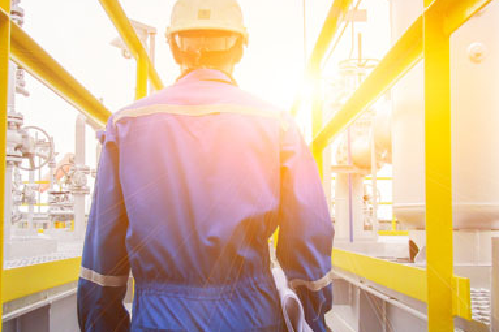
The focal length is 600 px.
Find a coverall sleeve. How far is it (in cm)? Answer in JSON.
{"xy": [306, 232], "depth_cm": 147.8}
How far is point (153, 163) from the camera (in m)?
1.443
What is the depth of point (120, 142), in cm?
149.1
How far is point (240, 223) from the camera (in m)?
1.414
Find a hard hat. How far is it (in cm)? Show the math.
Pixel: (207, 12)
Edge pixels: (172, 12), (241, 13)
Size in the image = √((241 - 172)² + (13 - 12)²) = 69 px
True size ≈ 18.1 cm
Distance = focal length × true size / size in the image = 600 × 18.1 / 69 = 157.4 cm
